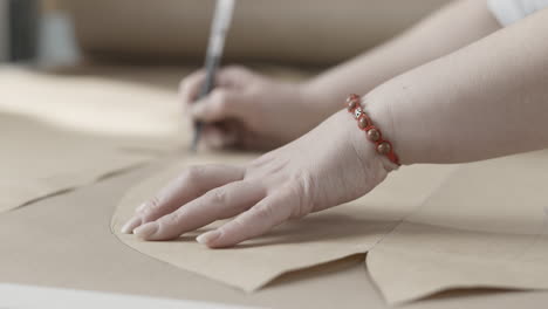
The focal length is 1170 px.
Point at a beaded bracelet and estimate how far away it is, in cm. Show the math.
Position in the image: (370, 129)
Opposite edges: (348, 96), (396, 164)
Apparent span = sqrt((396 - 348)^2 + (164 - 96)^2) = 83 px
True span ≈ 5.6 cm
Distance from the camera = focal length * true span / apparent span = 1170 * 5.6 / 83 = 78.9 cm
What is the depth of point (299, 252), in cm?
75.1
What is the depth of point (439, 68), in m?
0.783
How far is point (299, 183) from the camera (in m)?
0.785
